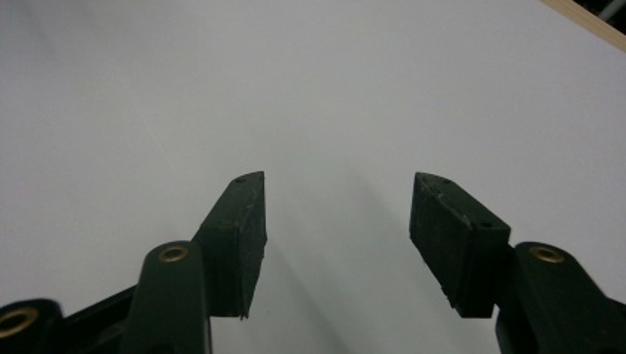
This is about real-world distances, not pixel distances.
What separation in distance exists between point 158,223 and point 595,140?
0.294 metres

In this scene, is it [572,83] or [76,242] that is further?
[572,83]

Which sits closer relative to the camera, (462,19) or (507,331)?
(507,331)

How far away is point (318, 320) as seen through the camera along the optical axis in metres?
0.147

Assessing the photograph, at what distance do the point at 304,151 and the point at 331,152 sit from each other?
1.6cm

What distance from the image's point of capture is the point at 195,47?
22.2 cm

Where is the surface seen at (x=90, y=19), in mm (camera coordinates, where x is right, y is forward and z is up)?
(-154, 221, 109)

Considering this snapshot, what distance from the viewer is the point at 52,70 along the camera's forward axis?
0.641 feet

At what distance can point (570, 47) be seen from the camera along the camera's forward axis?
28.6cm

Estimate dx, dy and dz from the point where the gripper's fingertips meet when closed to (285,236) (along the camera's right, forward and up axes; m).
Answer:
(-0.022, 0.052, -0.024)

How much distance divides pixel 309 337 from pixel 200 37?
0.206 m

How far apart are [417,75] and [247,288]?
0.212 metres

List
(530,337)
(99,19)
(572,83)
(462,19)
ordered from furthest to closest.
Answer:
(462,19) → (572,83) → (99,19) → (530,337)

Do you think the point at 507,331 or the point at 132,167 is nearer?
the point at 507,331

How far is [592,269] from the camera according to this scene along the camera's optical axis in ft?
0.583

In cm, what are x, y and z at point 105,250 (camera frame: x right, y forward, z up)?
(-9.7, 14.9, -3.4)

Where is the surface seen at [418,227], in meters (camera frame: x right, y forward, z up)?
(0.032, 0.097, -0.015)

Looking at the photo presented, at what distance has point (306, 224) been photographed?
16.9 centimetres

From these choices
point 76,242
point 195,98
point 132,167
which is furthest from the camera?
point 195,98

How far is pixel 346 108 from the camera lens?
0.213 m

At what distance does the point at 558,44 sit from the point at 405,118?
192 mm

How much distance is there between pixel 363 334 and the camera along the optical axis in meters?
0.146

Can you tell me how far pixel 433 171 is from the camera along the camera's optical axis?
7.74 inches

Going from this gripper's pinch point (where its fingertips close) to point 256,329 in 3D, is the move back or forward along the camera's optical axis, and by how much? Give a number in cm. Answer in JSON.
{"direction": "forward", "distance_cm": 2.9}

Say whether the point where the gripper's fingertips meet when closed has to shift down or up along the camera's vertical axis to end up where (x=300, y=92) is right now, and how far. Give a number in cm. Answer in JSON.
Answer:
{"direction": "up", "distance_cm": 6.3}

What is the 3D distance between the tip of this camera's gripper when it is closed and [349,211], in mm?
66

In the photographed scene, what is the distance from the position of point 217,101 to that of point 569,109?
258mm
